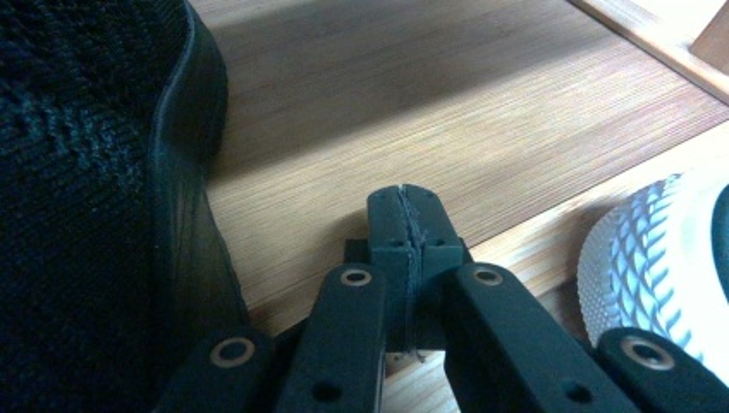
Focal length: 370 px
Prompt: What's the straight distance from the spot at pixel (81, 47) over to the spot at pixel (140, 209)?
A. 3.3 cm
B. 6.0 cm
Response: A. 3.3 cm

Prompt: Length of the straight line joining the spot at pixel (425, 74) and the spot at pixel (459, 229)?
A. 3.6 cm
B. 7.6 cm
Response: B. 7.6 cm

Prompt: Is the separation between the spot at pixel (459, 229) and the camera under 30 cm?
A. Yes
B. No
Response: A. Yes

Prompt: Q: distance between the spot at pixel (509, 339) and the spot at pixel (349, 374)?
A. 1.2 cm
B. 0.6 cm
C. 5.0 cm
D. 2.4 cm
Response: D. 2.4 cm

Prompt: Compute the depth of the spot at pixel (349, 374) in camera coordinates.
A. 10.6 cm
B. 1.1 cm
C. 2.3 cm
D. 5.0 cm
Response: D. 5.0 cm

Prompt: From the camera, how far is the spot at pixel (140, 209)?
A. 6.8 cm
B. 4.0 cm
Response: A. 6.8 cm

